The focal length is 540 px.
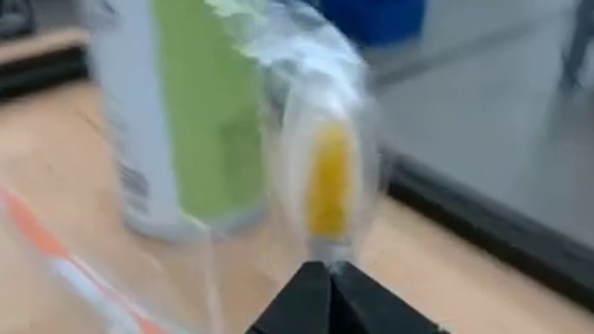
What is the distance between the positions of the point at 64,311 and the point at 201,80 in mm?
153

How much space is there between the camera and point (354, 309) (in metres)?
0.08

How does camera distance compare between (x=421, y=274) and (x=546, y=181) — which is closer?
(x=421, y=274)

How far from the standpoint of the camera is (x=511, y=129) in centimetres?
220.4

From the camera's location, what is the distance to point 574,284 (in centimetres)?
30.0

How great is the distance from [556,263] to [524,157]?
72.62 inches

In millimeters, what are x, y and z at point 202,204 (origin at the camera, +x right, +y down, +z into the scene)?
(-60, 24, 337)

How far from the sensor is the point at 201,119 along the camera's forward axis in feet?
1.01

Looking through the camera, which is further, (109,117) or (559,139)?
(559,139)

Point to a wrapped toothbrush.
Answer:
[311,154]

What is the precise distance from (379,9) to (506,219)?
2.74 metres

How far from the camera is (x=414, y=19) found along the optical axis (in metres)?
3.09

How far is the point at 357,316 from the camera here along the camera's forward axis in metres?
0.08

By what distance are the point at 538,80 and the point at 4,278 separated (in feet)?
8.68

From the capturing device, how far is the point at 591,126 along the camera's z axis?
2.21 metres

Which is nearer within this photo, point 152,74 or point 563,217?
point 152,74

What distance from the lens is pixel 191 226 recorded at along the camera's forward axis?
34.4cm

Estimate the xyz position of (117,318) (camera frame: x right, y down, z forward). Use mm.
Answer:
(-102, 85, 297)
